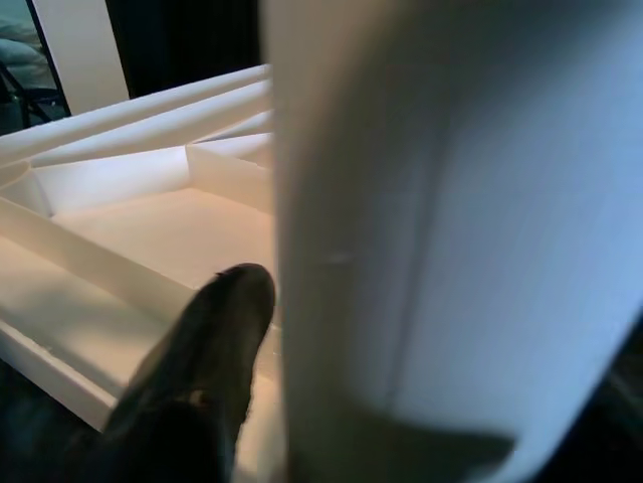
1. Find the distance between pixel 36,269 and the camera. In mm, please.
192 millimeters.
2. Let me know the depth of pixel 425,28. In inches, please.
2.6 inches.
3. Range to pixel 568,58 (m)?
0.062 meters.
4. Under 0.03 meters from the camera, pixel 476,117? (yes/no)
No.
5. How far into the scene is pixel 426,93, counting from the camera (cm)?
6.7 centimeters.
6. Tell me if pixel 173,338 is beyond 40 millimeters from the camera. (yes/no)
Yes.
